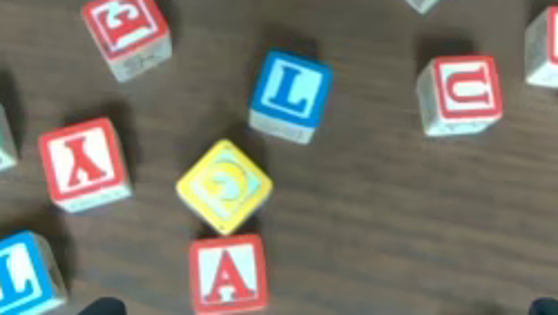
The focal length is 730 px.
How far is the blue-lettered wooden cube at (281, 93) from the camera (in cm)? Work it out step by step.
Real span ≈ 3.1 cm
Edges: (258, 86), (323, 108)
Apparent span = √((323 − 258)² + (108 − 86)²) = 69 px
Depth = focal length × real span ÷ apparent span = 730 × 3.1 ÷ 69 = 32.8 cm
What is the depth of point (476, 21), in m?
0.378
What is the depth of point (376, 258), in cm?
33.5
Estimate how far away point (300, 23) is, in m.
0.366
